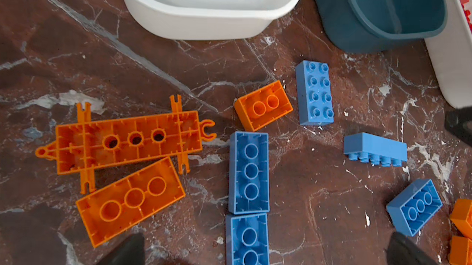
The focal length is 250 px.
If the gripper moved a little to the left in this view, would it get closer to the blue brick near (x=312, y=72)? no
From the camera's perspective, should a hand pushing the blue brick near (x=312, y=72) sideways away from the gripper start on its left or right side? left
